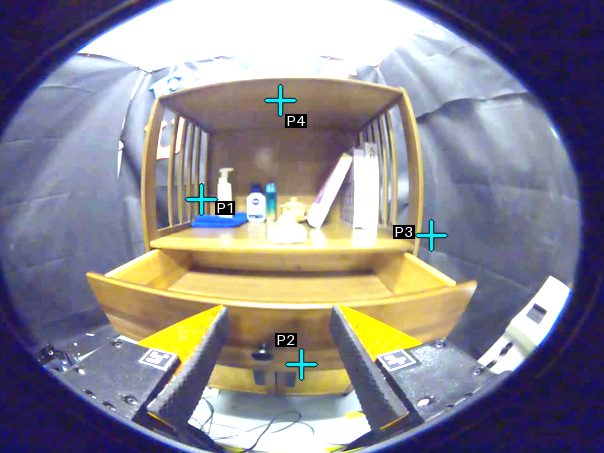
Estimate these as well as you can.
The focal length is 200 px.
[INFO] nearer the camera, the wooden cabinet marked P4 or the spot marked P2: the spot marked P2
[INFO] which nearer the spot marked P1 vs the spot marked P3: the spot marked P1
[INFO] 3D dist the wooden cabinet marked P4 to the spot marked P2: 58.7 centimeters
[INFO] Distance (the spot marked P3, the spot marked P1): 101.0 centimeters
